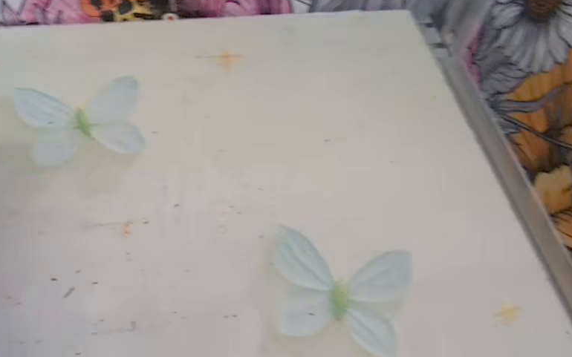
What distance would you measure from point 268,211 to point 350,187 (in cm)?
7.1

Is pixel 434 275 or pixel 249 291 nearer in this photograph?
pixel 249 291

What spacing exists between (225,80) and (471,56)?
29.4cm

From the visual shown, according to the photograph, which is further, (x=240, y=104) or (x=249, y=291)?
(x=240, y=104)

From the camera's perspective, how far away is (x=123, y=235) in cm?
34.0

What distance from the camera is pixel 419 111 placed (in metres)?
0.471

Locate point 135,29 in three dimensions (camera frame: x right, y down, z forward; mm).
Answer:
(-138, -122, 461)

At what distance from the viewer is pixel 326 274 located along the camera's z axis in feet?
1.171

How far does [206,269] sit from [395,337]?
0.448ft

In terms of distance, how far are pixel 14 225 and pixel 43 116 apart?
0.095m

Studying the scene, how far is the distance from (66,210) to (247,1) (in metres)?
0.291

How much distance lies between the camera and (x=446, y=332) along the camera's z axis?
0.352 metres

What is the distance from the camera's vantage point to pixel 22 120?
14.88 inches

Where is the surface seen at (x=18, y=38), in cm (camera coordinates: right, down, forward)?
(-23.2, -11.0, 42.6)

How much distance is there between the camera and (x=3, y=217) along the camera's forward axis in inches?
12.87

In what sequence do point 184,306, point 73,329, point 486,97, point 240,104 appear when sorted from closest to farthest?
point 73,329, point 184,306, point 240,104, point 486,97

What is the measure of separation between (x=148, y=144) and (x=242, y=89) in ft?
0.321

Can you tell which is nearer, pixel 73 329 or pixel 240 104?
pixel 73 329

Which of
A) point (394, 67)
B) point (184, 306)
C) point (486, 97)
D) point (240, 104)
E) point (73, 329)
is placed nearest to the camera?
point (73, 329)

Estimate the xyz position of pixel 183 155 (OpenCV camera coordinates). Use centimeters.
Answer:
(-8.2, -1.5, 39.2)

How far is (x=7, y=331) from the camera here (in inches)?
11.08

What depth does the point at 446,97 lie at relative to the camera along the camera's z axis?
1.598 ft

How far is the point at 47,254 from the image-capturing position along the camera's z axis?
31.7 cm
